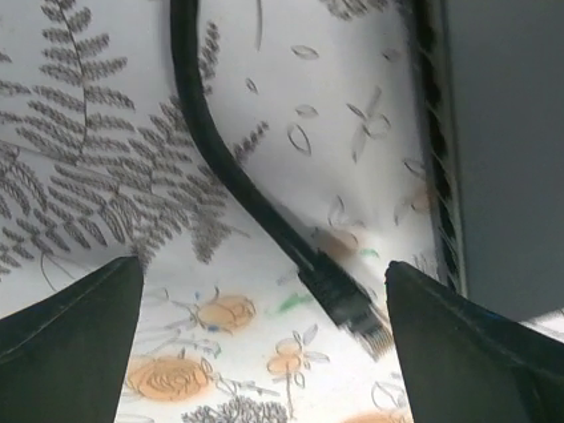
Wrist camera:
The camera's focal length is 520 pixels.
Point [204, 299] is at a depth of 16.7 cm.
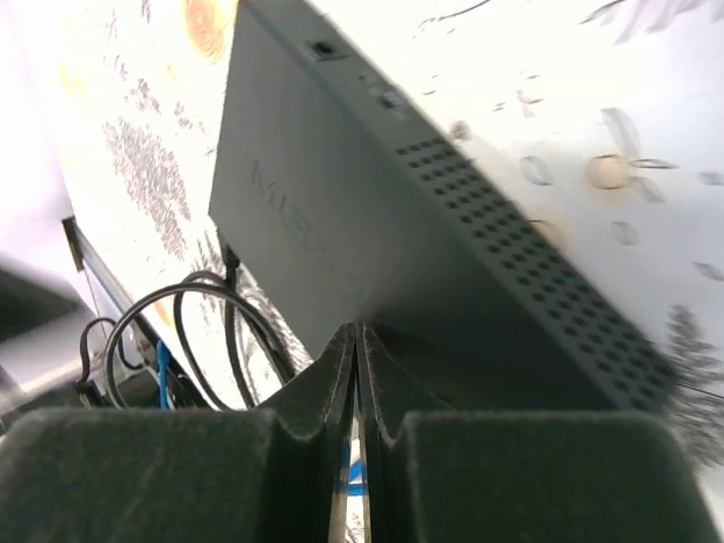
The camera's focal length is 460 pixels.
Point [668, 281] is at a depth of 10.1 cm.
